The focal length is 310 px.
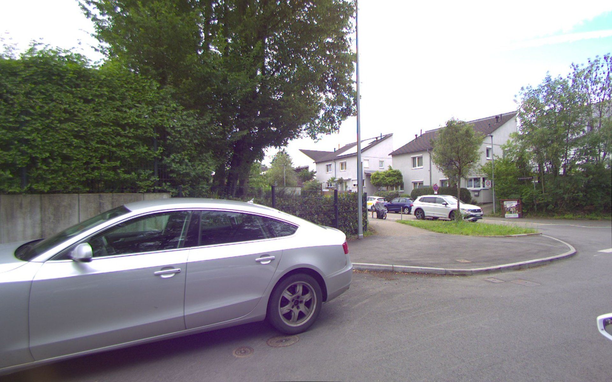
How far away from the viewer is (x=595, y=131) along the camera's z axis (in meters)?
19.9

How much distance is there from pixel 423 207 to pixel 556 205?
1018 centimetres

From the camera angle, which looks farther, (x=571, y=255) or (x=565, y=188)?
(x=565, y=188)

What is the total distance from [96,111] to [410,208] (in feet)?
66.3

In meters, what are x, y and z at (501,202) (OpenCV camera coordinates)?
(14.84, 0.70, 24.09)

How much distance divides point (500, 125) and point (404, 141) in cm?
1117

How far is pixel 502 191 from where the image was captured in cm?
2505

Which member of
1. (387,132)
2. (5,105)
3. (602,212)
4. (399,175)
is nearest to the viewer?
(5,105)

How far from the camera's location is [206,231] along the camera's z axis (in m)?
4.38

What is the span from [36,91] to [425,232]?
11.2 m

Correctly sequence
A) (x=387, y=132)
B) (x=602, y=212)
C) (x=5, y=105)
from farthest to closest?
(x=387, y=132), (x=602, y=212), (x=5, y=105)

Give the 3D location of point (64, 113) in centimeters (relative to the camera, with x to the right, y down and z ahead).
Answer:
(-424, -134, 547)

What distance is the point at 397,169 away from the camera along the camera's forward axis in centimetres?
3529

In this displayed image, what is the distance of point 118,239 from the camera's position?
388 centimetres

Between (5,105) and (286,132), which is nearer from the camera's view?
(5,105)

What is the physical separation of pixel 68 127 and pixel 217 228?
337 centimetres

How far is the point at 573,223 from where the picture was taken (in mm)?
17549

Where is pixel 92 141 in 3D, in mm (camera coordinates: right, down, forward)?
(-3836, -882, 5568)

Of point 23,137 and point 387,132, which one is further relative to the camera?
point 387,132

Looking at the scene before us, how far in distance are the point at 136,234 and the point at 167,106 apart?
10.7 ft

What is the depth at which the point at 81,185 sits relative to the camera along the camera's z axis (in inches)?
252

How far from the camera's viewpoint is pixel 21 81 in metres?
5.27

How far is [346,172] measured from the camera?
45.8m
